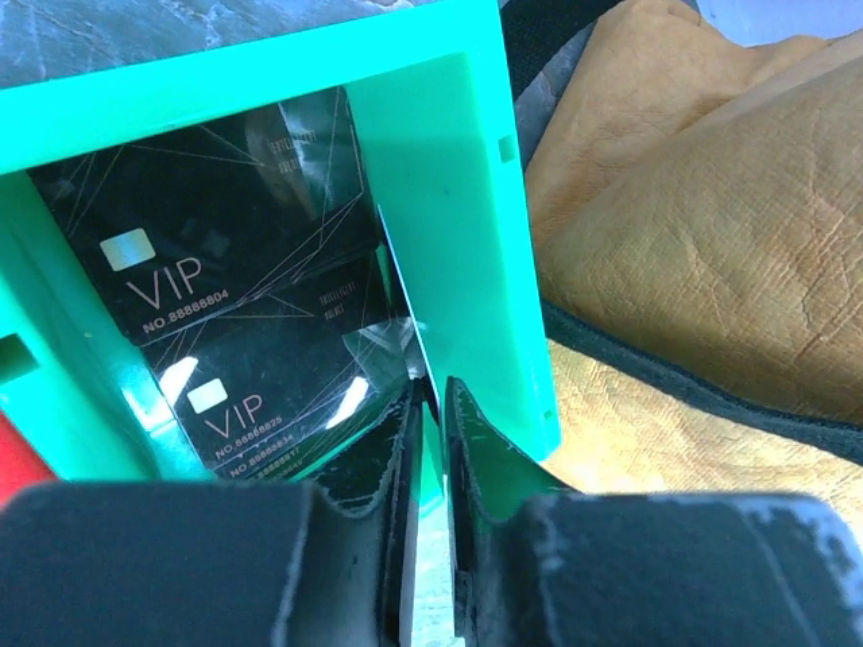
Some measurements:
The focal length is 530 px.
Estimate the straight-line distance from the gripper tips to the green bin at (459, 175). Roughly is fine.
6cm

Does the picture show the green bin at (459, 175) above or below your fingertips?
above

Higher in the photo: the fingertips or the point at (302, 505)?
the fingertips

